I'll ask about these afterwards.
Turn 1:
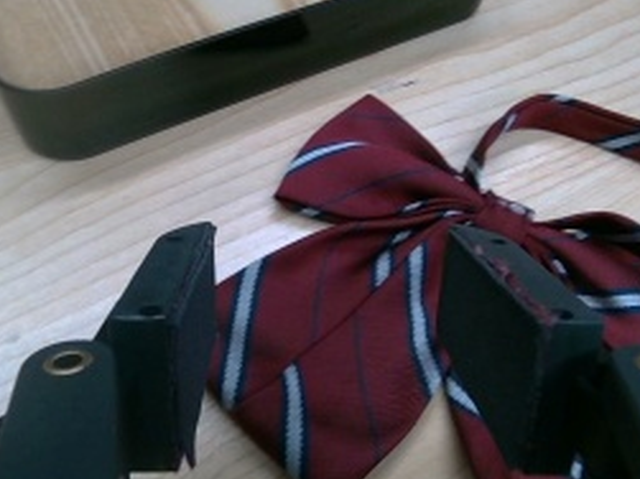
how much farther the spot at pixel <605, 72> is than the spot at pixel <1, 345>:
9 cm.
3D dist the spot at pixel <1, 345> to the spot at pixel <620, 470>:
14 cm.
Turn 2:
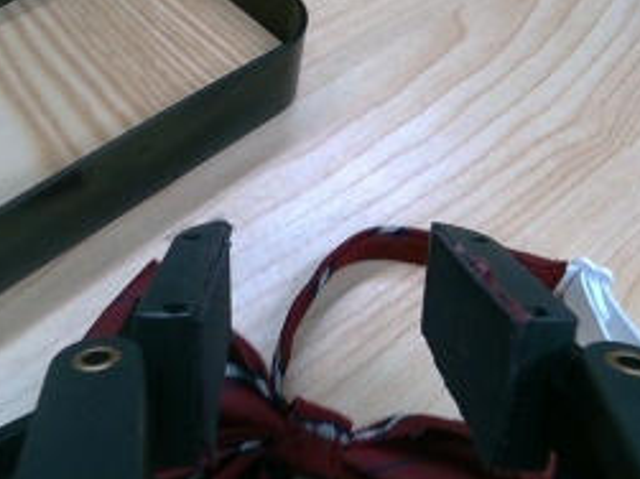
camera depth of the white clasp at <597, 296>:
16 cm.
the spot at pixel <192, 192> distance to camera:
17 cm.
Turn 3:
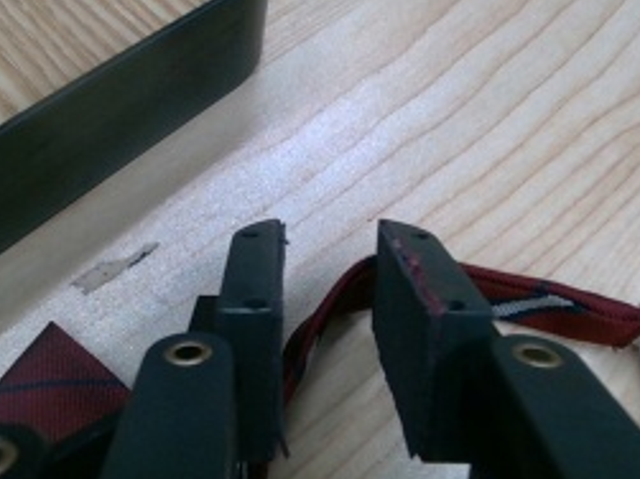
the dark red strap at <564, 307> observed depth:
11 cm.
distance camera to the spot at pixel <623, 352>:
12 cm.
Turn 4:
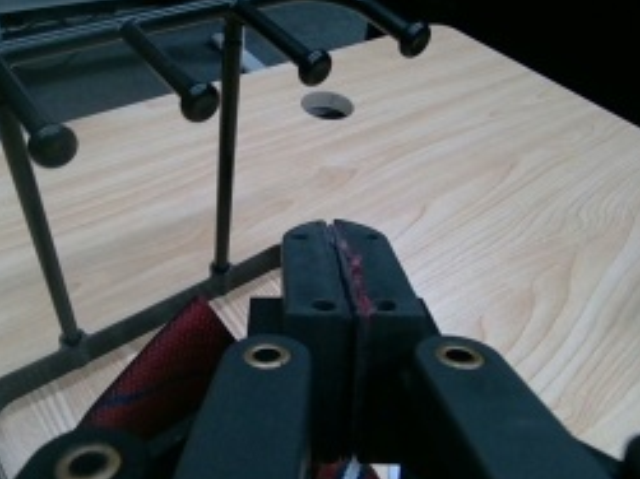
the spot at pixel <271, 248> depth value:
34 cm.
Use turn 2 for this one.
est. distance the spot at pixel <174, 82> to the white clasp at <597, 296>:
14 cm.
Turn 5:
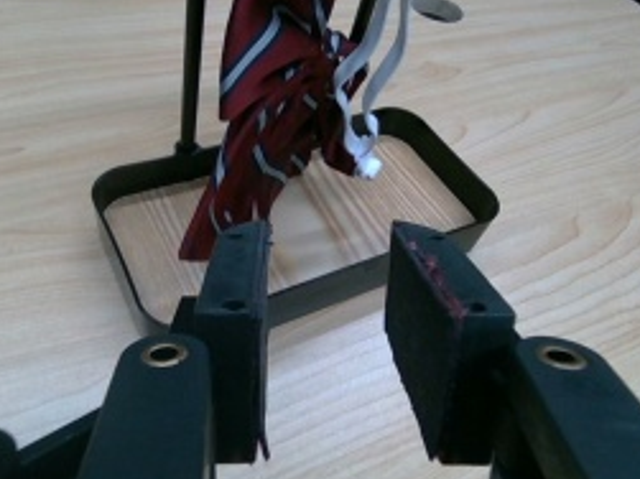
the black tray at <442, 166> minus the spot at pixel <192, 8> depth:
12 cm.
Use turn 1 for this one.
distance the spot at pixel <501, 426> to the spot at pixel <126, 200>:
13 cm.
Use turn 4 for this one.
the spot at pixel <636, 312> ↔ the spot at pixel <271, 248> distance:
25 cm.
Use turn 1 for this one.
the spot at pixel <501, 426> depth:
8 cm.
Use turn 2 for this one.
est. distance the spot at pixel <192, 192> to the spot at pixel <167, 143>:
2 cm.
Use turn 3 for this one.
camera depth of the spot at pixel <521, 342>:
7 cm.
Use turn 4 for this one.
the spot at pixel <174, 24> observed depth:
19 cm.
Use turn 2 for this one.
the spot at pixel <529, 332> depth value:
7 cm.
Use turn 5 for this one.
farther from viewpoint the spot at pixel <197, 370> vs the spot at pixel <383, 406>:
The spot at pixel <383, 406>.
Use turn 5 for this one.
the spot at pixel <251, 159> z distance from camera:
23 cm.
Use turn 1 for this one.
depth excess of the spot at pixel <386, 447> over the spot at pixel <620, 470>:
7 cm.
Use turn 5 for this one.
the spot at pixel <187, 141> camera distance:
28 cm.
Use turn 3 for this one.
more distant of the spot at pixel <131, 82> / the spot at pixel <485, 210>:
The spot at pixel <485, 210>.
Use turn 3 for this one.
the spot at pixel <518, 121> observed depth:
14 cm.
